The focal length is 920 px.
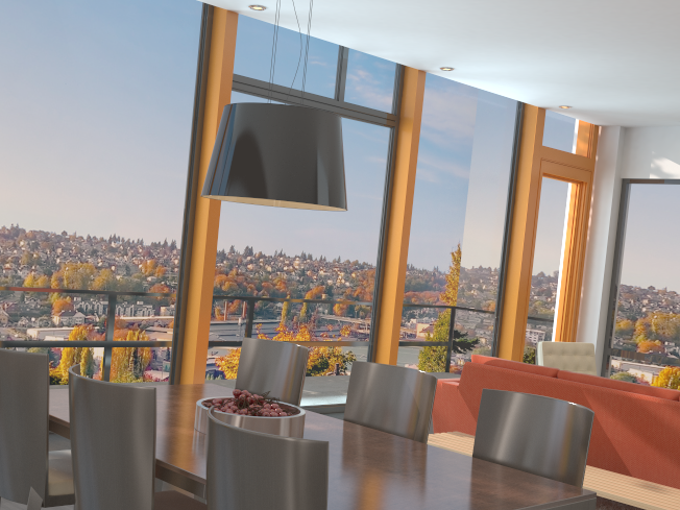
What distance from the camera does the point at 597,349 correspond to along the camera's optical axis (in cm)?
1068

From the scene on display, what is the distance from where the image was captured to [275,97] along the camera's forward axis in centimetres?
751

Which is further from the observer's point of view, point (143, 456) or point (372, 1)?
point (372, 1)

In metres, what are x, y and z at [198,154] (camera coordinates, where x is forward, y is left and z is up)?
(7.00, 1.07, 0.76)

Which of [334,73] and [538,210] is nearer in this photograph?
[334,73]

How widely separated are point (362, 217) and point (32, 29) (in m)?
3.43

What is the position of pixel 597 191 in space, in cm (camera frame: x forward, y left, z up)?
(1079, -293, 72)

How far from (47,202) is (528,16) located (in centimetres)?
349

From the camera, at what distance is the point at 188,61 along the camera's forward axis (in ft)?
22.7

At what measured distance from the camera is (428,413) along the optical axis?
150 inches

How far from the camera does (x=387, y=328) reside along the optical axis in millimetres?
8524

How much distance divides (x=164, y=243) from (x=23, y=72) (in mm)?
1601

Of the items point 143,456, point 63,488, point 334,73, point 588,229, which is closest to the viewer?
point 143,456

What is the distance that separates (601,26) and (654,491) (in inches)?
128

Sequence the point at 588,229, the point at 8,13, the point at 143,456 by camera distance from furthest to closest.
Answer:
the point at 588,229 → the point at 8,13 → the point at 143,456

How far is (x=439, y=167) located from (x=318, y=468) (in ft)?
23.0

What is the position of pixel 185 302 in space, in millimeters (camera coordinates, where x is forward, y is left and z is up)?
(7000, 1183, -366)

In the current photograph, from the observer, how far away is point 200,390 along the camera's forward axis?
4.41m

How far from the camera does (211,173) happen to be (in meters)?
3.42

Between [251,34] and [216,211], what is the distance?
4.83 feet

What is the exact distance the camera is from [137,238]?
22.0ft

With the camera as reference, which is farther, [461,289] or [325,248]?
[461,289]

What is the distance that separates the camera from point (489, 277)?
9.83 m
